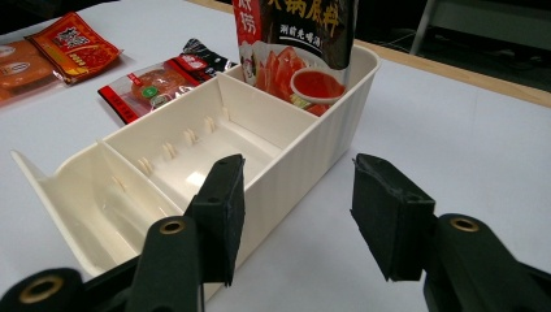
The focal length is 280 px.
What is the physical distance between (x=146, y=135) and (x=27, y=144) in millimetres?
156

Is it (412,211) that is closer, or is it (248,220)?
(412,211)

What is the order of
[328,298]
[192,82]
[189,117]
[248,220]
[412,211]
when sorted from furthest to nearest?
[192,82], [189,117], [328,298], [248,220], [412,211]

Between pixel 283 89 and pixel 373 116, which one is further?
pixel 373 116

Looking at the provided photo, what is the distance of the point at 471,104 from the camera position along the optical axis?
329mm

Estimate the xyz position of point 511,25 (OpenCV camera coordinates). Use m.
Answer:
(1.098, -0.608, 1.306)

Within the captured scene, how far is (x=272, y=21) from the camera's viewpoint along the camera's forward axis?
0.217m

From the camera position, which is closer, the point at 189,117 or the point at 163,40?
the point at 189,117

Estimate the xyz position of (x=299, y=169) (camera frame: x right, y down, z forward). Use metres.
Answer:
(0.016, 0.009, 0.185)

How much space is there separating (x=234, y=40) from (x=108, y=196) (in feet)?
1.044

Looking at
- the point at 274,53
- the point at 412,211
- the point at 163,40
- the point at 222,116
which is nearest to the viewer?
the point at 412,211

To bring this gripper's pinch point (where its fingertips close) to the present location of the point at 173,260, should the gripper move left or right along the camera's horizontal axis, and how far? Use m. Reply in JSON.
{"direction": "left", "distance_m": 0.030}

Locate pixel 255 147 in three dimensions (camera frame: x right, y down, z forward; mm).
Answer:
(-20, -8, 280)

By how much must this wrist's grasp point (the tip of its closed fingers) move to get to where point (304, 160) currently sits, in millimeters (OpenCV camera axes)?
(10, -4, 71)

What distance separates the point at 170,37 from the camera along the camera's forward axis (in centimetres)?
46.5

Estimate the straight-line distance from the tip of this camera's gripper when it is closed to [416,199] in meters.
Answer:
0.051

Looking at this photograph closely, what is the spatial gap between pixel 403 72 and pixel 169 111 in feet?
1.003

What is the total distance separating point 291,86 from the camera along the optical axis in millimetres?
226

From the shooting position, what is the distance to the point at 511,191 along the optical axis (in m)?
0.244

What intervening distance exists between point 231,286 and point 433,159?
0.216 m

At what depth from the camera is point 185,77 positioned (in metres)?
0.348

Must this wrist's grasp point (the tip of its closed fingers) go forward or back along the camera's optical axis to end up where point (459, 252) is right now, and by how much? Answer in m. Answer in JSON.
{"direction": "back", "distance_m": 0.056}

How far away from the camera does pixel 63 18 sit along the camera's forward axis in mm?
472

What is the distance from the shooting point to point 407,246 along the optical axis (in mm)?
71

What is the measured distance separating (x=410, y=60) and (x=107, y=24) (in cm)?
52.4

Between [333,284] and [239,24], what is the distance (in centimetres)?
23.0

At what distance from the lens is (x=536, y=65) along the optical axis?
1609 millimetres
